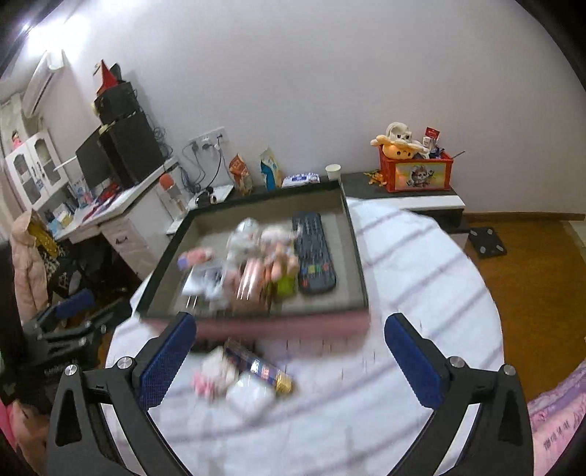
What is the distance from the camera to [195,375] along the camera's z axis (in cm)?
20.1

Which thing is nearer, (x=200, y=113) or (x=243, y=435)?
(x=243, y=435)

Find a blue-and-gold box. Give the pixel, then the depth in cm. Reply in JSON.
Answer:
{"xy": [260, 366], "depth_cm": 19.6}

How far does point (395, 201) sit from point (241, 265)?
80.5cm

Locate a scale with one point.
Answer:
(487,242)

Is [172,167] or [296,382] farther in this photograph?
[172,167]

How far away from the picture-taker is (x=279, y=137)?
1046 millimetres

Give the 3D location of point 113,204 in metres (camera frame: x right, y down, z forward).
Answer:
(-0.867, -0.231, 0.855)

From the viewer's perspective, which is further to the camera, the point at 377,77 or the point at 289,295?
the point at 377,77

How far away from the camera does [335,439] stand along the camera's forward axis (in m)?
0.14

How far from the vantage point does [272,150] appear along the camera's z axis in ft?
3.61

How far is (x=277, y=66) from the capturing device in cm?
78.1

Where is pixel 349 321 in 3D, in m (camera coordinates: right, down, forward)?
(0.055, 0.064, 0.194)

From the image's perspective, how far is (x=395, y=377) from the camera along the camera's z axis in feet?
0.56

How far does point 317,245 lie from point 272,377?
0.578 feet

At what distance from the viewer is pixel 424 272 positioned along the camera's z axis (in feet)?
0.79

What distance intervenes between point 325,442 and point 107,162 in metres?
1.35

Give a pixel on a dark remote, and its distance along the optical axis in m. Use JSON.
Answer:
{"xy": [313, 253], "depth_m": 0.292}

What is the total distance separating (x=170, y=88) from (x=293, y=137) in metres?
0.76

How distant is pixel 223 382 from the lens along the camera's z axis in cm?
19.4
